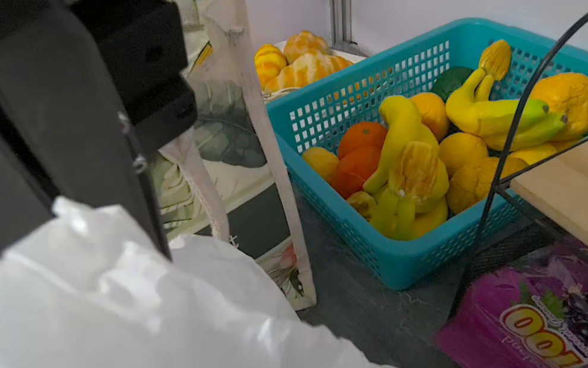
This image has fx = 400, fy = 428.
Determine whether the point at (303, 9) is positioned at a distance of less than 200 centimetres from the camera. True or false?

True

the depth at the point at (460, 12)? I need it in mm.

610

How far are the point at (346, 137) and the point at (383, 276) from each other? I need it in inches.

7.5

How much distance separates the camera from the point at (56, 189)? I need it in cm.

8.3

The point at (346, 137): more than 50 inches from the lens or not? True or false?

False

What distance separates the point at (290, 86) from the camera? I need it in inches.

26.7

